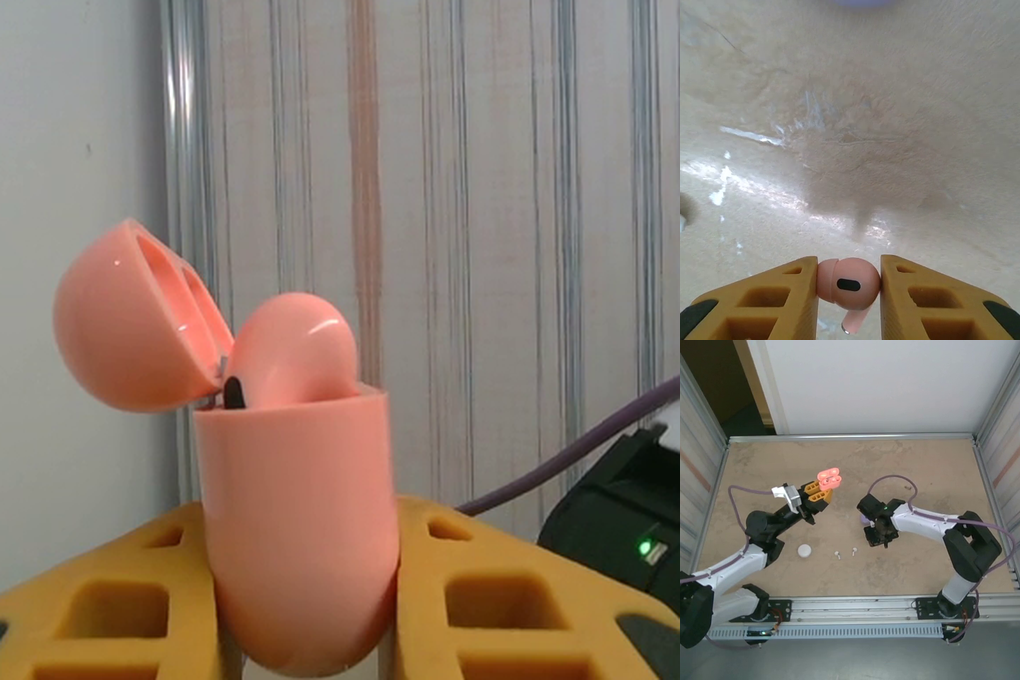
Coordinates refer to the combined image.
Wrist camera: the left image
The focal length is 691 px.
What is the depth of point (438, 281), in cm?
78.2
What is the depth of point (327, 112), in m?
0.836
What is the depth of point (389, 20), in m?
0.794
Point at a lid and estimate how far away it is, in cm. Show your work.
Position in the image: (138, 317)
Edges: (85, 249), (187, 403)
Apparent size = sqrt((187 - 85)^2 + (403 - 249)^2) = 185 px
Physical size ≈ 2.1 cm
Distance = focal length * physical size / apparent size = 691 * 2.1 / 185 = 7.8 cm
